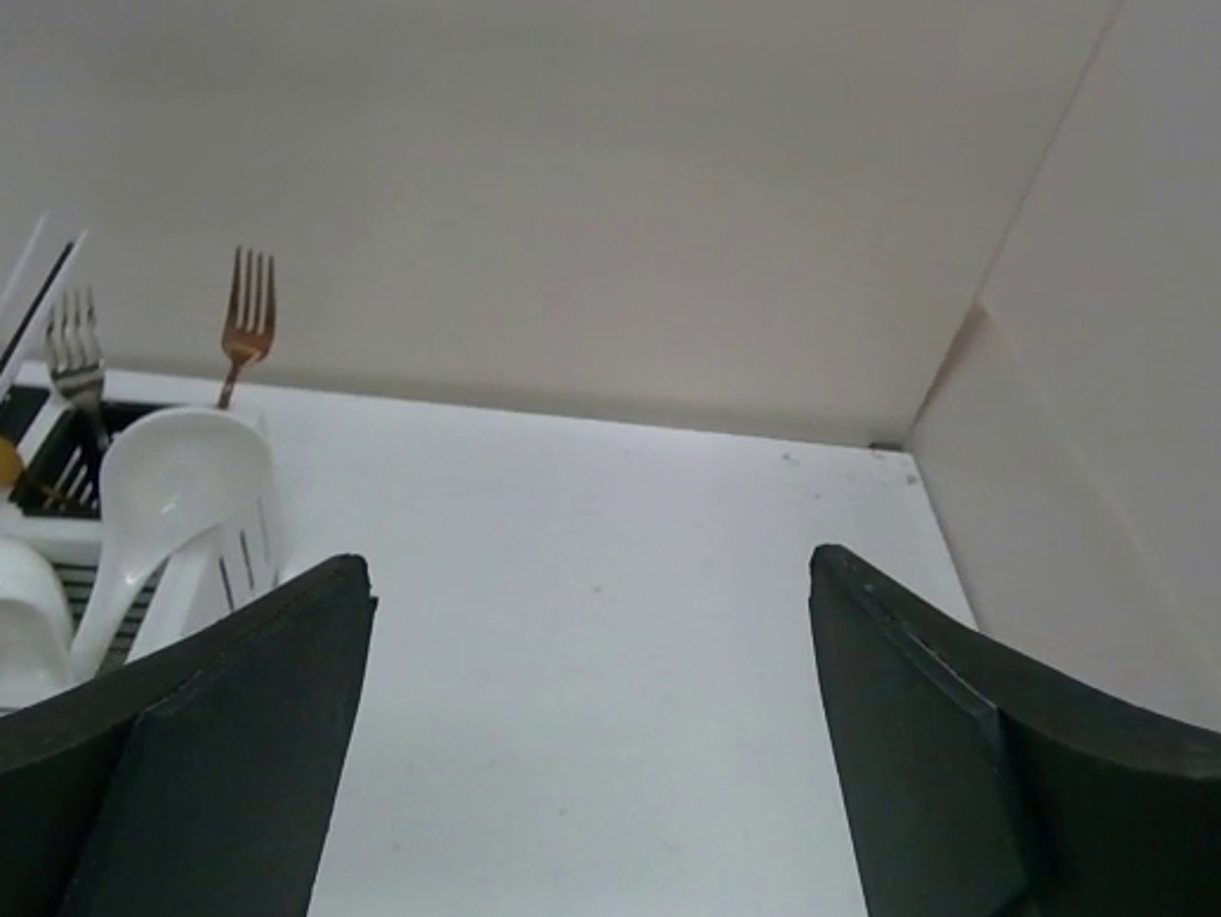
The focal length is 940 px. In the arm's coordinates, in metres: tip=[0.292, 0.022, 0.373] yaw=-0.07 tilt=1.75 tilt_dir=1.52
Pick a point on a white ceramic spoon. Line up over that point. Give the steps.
White ceramic spoon: at (185, 467)
Spot straight below the gripper: below the image
Gap right in the image ≈ -0.154 m
Gap up in the image ≈ 0.195 m
Image right, in the arm's axes = (cos(yaw), sin(yaw)) = (cos(-0.07), sin(-0.07)) = (0.998, -0.070)
Image up, in the arm's axes = (-sin(yaw), cos(yaw)) = (0.070, 0.998)
Move = gap right × image right + gap up × image up = -0.154 × (0.998, -0.070) + 0.195 × (0.070, 0.998) = (-0.140, 0.205) m
Goal = tip + move = (0.292, 0.022) + (-0.140, 0.205) = (0.152, 0.227) m
Distance to move = √((-0.140)² + 0.205²) = 0.248 m
Lined up before moving (within 0.02 m)? 0.248 ≥ 0.02, so no
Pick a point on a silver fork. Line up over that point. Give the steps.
Silver fork: at (76, 359)
Spot straight below the gripper: below the image
Gap right in the image ≈ -0.243 m
Gap up in the image ≈ 0.288 m
Image right, in the arm's axes = (cos(yaw), sin(yaw)) = (cos(-0.07), sin(-0.07)) = (0.998, -0.070)
Image up, in the arm's axes = (-sin(yaw), cos(yaw)) = (0.070, 0.998)
Move = gap right × image right + gap up × image up = -0.243 × (0.998, -0.070) + 0.288 × (0.070, 0.998) = (-0.222, 0.304) m
Goal = tip + move = (0.292, 0.022) + (-0.222, 0.304) = (0.070, 0.326) m
Distance to move = √((-0.222)² + 0.304²) = 0.376 m
Lined up before moving (within 0.02 m)? 0.376 ≥ 0.02, so no
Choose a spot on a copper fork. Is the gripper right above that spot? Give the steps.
Copper fork: at (253, 279)
Spot straight below the gripper: below the image
Gap right in the image ≈ -0.161 m
Gap up in the image ≈ 0.321 m
Image right, in the arm's axes = (cos(yaw), sin(yaw)) = (cos(-0.07), sin(-0.07)) = (0.998, -0.070)
Image up, in the arm's axes = (-sin(yaw), cos(yaw)) = (0.070, 0.998)
Move = gap right × image right + gap up × image up = -0.161 × (0.998, -0.070) + 0.321 × (0.070, 0.998) = (-0.138, 0.332) m
Goal = tip + move = (0.292, 0.022) + (-0.138, 0.332) = (0.154, 0.354) m
Distance to move = √((-0.138)² + 0.332²) = 0.360 m
Lined up (within 0.02 m)? 0.360 ≥ 0.02, so no
